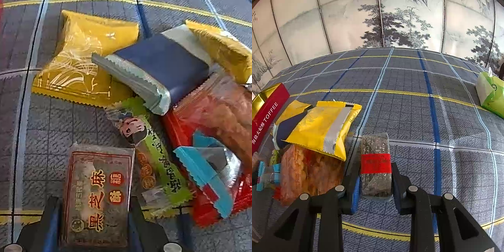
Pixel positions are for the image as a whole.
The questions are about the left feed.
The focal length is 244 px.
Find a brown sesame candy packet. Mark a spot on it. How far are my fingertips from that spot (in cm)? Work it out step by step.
Where the fingertips would meet: at (92, 204), depth: about 13.1 cm
Brown sesame candy packet: at (98, 189), depth: about 10.9 cm
Forward = object depth - fingertip depth = 10.9 - 13.1 = -2.2 cm
Right of the fingertips: about 0.3 cm
Down from the fingertips: about -1.3 cm
Straight-line distance = sqrt(forward^2 + right^2 + down^2) = sqrt((-2.2)^2 + 0.3^2 + (-1.3)^2) = 2.6 cm
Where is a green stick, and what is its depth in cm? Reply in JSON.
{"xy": [150, 157], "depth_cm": 14.1}
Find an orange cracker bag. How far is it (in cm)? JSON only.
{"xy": [248, 130], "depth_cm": 13.3}
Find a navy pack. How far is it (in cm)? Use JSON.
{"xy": [157, 67], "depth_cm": 15.4}
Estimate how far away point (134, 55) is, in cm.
16.0
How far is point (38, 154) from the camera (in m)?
0.153
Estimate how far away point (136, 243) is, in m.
0.085
